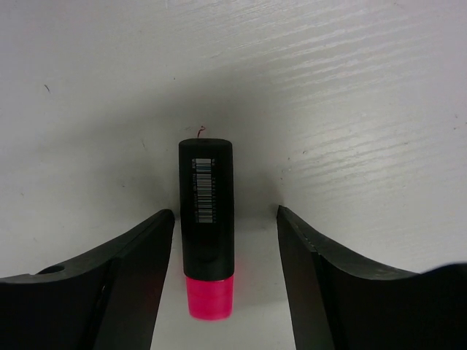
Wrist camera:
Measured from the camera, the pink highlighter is 13 centimeters away.
